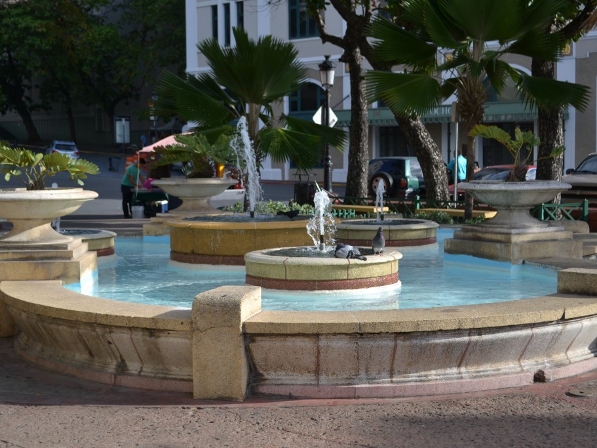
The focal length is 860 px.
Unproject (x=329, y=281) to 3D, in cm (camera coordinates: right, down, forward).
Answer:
(31, 57, 851)

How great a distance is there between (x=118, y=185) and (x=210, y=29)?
45.9 feet

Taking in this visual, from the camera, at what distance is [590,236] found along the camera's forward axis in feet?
41.5

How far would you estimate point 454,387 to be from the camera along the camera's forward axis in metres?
6.37

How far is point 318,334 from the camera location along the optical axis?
20.0ft

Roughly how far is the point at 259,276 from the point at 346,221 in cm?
441

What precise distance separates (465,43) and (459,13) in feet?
2.03

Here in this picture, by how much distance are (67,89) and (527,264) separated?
175 ft

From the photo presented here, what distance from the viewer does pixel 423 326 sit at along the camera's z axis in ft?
20.1

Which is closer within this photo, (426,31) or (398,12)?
(426,31)

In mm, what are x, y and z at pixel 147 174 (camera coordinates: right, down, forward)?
(-3703, -1223, 21019)

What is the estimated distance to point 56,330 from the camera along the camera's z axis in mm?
6923

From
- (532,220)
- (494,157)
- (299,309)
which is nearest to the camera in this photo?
(299,309)

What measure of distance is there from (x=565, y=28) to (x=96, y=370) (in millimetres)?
12379

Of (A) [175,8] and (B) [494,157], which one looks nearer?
(B) [494,157]

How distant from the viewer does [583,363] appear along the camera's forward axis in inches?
273

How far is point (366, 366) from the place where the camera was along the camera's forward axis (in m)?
6.26

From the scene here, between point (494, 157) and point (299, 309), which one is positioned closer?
point (299, 309)

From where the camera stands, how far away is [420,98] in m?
13.3

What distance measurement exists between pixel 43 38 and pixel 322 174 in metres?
21.7

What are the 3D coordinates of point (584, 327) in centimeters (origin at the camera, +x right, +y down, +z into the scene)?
(228, 82, 683)

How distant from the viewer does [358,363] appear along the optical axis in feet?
20.4

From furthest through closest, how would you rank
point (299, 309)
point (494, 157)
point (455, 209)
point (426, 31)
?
point (494, 157) > point (455, 209) > point (426, 31) > point (299, 309)
